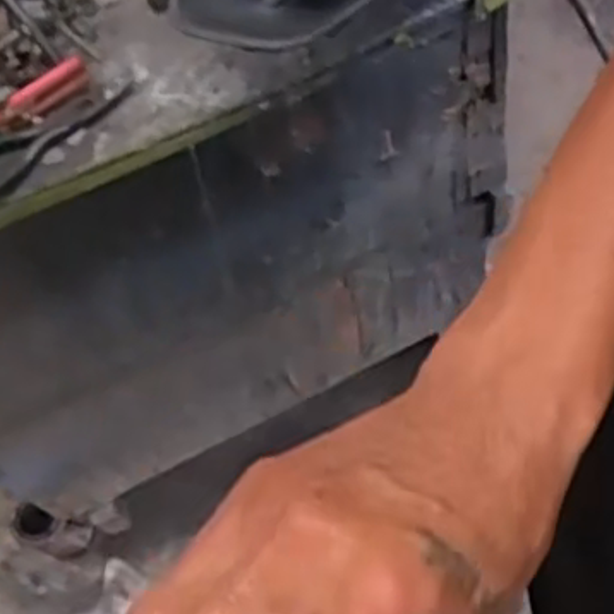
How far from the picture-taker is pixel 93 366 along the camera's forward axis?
3.231 ft

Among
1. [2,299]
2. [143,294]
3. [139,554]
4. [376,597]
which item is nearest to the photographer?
[376,597]

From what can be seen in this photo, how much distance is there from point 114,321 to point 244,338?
180 mm

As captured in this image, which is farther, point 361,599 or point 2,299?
point 2,299

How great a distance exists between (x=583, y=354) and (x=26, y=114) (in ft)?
1.797

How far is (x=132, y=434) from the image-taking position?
44.54 inches

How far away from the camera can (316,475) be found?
0.865 ft

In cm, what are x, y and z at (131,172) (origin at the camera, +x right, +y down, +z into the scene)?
(-13.2, -10.3, 74.8)

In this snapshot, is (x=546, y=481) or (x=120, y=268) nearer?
(x=546, y=481)

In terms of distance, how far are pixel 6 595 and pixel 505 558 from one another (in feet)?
3.993

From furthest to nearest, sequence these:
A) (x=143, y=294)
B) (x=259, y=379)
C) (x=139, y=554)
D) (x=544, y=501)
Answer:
(x=139, y=554) → (x=259, y=379) → (x=143, y=294) → (x=544, y=501)

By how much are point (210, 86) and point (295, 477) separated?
0.536 m

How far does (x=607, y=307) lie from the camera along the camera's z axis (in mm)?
304

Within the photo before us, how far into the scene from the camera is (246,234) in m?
0.913

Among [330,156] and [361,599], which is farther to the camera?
[330,156]

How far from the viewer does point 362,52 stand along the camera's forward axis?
2.450ft

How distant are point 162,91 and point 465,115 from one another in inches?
11.68

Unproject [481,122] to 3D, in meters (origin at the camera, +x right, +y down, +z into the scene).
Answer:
(0.168, -0.178, 0.915)

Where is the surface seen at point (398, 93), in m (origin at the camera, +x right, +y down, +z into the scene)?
(0.078, -0.183, 0.817)

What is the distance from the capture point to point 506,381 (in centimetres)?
29.6

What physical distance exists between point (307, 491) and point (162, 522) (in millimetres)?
1174

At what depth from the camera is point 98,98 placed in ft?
2.447

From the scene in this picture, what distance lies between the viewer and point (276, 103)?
0.746 metres
